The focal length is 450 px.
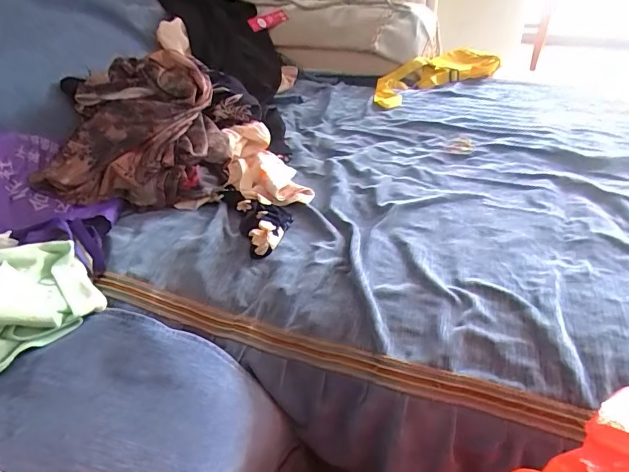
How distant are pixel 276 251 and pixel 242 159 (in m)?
0.209

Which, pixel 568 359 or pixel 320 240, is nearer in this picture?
pixel 568 359

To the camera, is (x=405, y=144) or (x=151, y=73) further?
(x=405, y=144)

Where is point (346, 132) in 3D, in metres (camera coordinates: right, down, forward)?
(0.063, -0.206, 0.894)

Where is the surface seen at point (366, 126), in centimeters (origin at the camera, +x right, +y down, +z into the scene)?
(10.4, -21.8, 90.2)

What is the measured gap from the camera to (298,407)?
492 millimetres

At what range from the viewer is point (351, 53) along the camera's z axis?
111.2cm

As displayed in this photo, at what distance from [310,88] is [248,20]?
257 millimetres

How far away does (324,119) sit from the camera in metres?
0.922

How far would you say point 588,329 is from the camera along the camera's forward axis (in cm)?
46.6

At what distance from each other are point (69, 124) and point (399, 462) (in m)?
0.666

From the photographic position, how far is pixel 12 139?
0.637 meters

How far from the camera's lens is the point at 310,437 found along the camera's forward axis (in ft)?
1.712

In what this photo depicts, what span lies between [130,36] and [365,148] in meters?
0.500

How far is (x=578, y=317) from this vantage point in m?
0.480

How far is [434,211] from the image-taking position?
0.656 meters

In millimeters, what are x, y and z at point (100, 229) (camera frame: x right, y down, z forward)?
(-278, -8, 593)

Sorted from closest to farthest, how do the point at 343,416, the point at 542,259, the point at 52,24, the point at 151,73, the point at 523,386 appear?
the point at 523,386 → the point at 343,416 → the point at 542,259 → the point at 151,73 → the point at 52,24

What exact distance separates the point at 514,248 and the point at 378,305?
0.205 m

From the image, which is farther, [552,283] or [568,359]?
[552,283]

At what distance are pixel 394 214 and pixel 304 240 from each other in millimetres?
141

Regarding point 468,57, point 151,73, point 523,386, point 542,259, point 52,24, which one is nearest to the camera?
point 523,386

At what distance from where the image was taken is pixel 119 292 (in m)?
0.554
